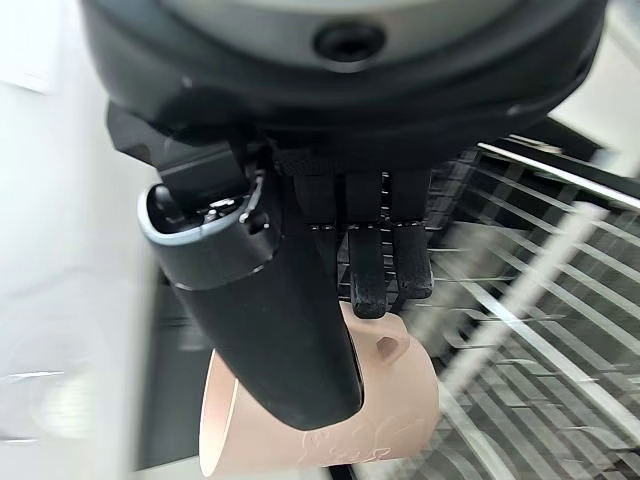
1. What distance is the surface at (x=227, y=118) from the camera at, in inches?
2.2 inches
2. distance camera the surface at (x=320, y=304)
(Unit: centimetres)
7.6 centimetres
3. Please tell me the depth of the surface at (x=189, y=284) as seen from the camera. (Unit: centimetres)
6.4 centimetres
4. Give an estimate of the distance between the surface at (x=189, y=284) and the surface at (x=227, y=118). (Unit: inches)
1.4 inches
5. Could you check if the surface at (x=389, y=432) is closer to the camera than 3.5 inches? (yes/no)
no
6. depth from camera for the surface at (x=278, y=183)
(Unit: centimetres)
6.8 centimetres
